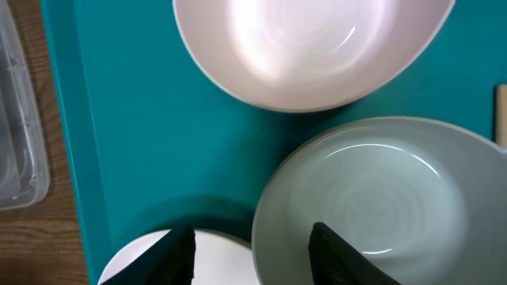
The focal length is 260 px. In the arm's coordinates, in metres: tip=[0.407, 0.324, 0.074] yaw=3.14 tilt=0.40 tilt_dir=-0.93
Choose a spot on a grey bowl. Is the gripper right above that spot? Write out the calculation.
Grey bowl: at (380, 197)
Where the gripper would land: (280, 181)
Offset right in the picture ≈ 0.059 m
Offset up in the picture ≈ -0.002 m
Picture right, in the arm's axes = (cos(yaw), sin(yaw)) = (cos(3.14), sin(3.14)) = (-1.000, 0.002)
Picture up, in the arm's axes = (-sin(yaw), cos(yaw)) = (-0.002, -1.000)
Move = offset right × picture right + offset up × picture up = 0.059 × (-1.000, 0.002) + (-0.002) × (-0.002, -1.000) = (-0.059, 0.002) m
Target = tip + move = (0.407, 0.324) + (-0.059, 0.002) = (0.348, 0.326) m
Length of the move = √((-0.059)² + 0.002²) = 0.059 m
Lined up (within 0.02 m)? 0.059 ≥ 0.02, so no
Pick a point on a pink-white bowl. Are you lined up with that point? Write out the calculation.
Pink-white bowl: at (301, 47)
Where the gripper would land: (280, 181)
Offset right in the picture ≈ 0.012 m
Offset up in the picture ≈ 0.084 m
Picture right, in the arm's axes = (cos(yaw), sin(yaw)) = (cos(3.14), sin(3.14)) = (-1.000, 0.002)
Picture up, in the arm's axes = (-sin(yaw), cos(yaw)) = (-0.002, -1.000)
Move = offset right × picture right + offset up × picture up = 0.012 × (-1.000, 0.002) + 0.084 × (-0.002, -1.000) = (-0.012, -0.084) m
Target = tip + move = (0.407, 0.324) + (-0.012, -0.084) = (0.395, 0.240) m
Length of the move = √((-0.012)² + (-0.084)²) = 0.085 m
Lined up (within 0.02 m)? 0.085 ≥ 0.02, so no
